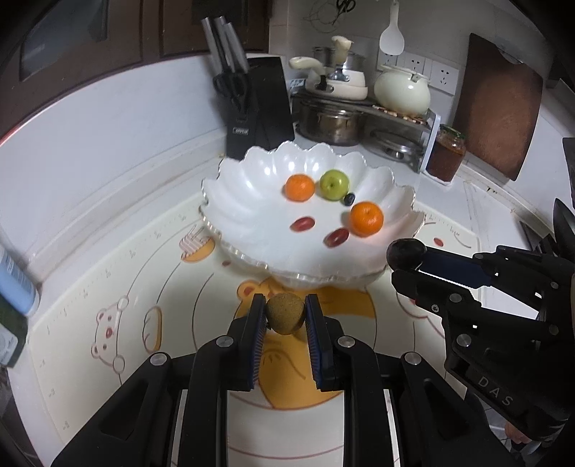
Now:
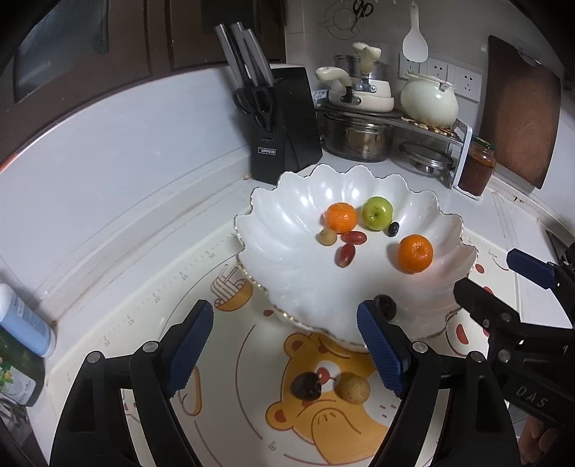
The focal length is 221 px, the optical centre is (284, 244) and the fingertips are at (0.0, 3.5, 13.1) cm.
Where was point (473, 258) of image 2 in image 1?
[419, 222]
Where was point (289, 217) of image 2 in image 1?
[252, 185]
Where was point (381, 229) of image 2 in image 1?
[337, 199]
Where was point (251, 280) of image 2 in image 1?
[213, 231]
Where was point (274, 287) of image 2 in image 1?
[231, 238]
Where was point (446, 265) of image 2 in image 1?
[396, 230]
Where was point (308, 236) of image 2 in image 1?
[269, 202]
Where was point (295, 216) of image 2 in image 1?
[258, 184]
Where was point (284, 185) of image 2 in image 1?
[250, 157]
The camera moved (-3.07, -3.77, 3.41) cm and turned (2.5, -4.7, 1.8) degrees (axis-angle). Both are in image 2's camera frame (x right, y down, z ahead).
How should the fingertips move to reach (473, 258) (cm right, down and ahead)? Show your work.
Same point in image 1: (419, 222)
Lens distortion: too large to triangulate
Depth: about 17.7 cm
Right of the camera: about 20.7 cm
Down from the camera: about 1.6 cm
From the fingertips = (right, down, depth) - fingertips = (20.7, 1.6, 17.7) - (0.0, 3.5, 13.1) = (20.7, -1.9, 4.6) cm
Between the fingers? no
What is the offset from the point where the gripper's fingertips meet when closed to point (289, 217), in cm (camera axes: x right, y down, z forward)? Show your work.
Same point in image 1: (252, 185)
Lens distortion: too large to triangulate
Depth: about 31.1 cm
Right of the camera = (x - centre x) * depth / focal length = (289 - 284) * 31.1 / 221 = 0.7 cm
Down from the camera = (y - centre y) * depth / focal length = (217 - 244) * 31.1 / 221 = -3.8 cm
From the fingertips = (right, down, depth) - fingertips = (0.7, -3.8, 31.1) - (0.0, 3.5, 13.1) = (0.7, -7.3, 18.0) cm
Between the fingers? no
